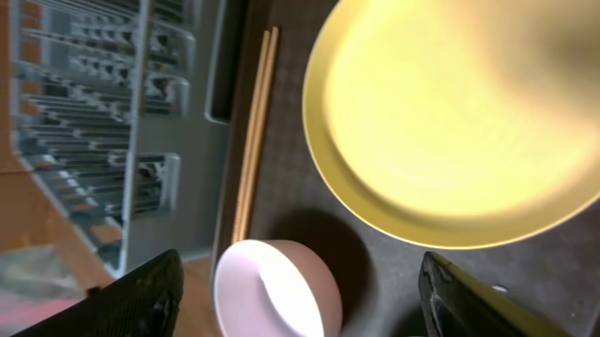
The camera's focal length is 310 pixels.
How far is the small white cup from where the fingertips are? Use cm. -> Around 21.5 cm to the small white cup.
